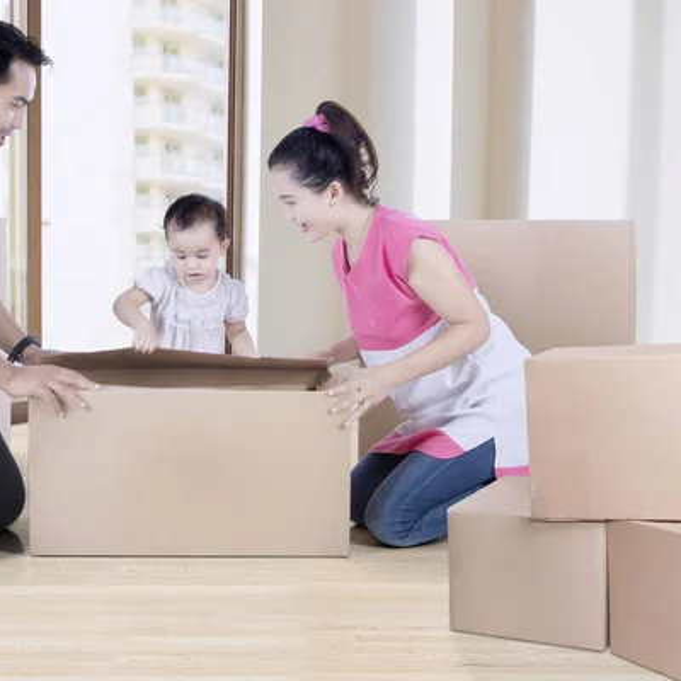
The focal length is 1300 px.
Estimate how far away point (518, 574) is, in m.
1.697
